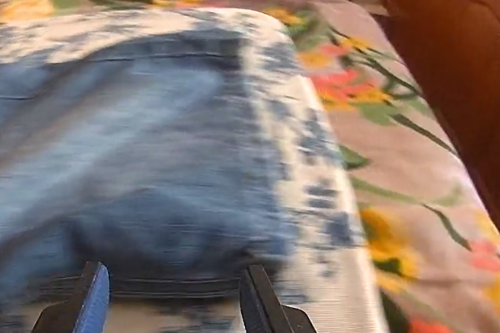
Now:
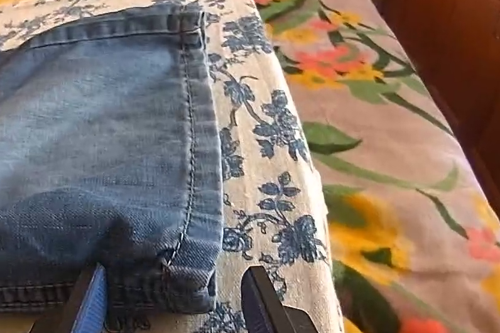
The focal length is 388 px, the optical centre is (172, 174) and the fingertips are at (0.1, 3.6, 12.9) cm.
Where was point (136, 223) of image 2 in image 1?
[214, 220]
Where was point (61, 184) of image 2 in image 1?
[137, 184]
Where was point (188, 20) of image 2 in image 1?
[235, 44]
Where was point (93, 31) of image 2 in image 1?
[148, 49]
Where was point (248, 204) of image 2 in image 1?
[297, 203]
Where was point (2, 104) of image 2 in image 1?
[70, 111]
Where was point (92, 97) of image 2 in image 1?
[153, 109]
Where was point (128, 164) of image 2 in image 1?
[193, 168]
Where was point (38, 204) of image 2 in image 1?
[124, 202]
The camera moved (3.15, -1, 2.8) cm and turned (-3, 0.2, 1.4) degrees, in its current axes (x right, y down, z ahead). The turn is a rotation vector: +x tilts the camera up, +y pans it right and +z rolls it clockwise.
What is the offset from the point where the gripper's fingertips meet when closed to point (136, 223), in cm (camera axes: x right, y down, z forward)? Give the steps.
Same point in image 1: (214, 220)
Lens distortion: small
With the camera's turn undone = (214, 220) rotated by (3, -0.2, -1.4) degrees = (213, 198)
Shift in x = 213 - 136 = 77 px
Pixels from centre = 213 - 172 = 41 px
Depth = (focal length × move right - pixels from centre × move ahead) / shift = (388 × 3.15 - 41 × 2.8) / 77 = (1222.2 - 114.8) / 77 = 1107.4 / 77 = 14.4 cm
Right of the camera = (x - centre x) × depth / focal length = (136 - 172) × 14.4 / 388 = -1.3 cm
Down from the camera = (y - centre y) × depth / focal length = (223 - 174) × 14.4 / 388 = 1.8 cm
From the fingertips = (right, down, depth) - fingertips = (-1.3, 1.8, 14.4) - (0.1, 3.6, 12.9) = (-1.4, -1.8, 1.5) cm
Between the fingers? no
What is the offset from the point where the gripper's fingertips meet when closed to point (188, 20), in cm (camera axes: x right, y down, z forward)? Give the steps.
Same point in image 1: (235, 44)
Lens distortion: small
With the camera's turn undone = (235, 44) rotated by (3, -0.2, -1.4) degrees = (231, 20)
Shift in x = 231 - 188 = 43 px
Pixels from centre = 231 - 172 = 59 px
Depth = (focal length × move right - pixels from centre × move ahead) / shift = (388 × 3.15 - 59 × 2.8) / 43 = (1222.2 - 165.2) / 43 = 1057 / 43 = 24.6 cm
Right of the camera ≈ 1.1 cm
Down from the camera ≈ -10.4 cm
From the fingertips = (right, down, depth) - fingertips = (1.1, -10.4, 24.6) - (0.1, 3.6, 12.9) = (1.0, -14.0, 11.7) cm
Between the fingers? no
